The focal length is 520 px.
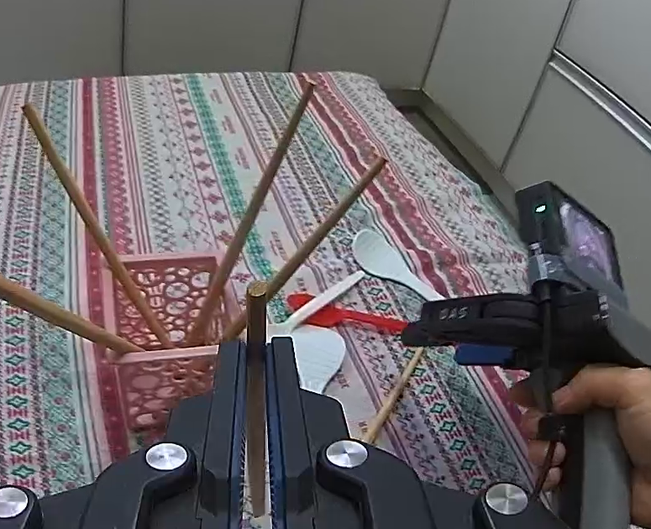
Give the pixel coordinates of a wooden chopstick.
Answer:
(257, 395)

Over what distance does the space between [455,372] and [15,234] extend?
1.385 feet

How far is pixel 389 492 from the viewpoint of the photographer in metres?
0.075

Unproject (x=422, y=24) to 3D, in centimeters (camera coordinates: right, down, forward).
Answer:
(27.4, -62.5, 124.8)

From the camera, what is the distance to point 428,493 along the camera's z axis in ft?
0.259

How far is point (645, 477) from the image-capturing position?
0.713 feet

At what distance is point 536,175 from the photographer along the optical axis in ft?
3.518

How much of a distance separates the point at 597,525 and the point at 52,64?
119.6cm

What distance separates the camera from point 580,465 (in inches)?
9.18

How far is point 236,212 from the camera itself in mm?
521

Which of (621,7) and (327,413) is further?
(621,7)

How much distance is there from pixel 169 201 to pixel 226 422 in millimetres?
446

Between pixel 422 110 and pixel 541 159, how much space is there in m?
0.497

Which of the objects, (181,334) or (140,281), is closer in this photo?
(140,281)

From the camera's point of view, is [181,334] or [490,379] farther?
[490,379]

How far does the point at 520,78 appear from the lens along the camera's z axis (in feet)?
3.472

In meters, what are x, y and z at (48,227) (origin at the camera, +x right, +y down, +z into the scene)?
(-0.261, -0.032, 0.438)

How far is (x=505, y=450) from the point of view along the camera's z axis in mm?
393

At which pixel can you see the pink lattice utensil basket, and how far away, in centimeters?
(167, 374), 28.8 centimeters
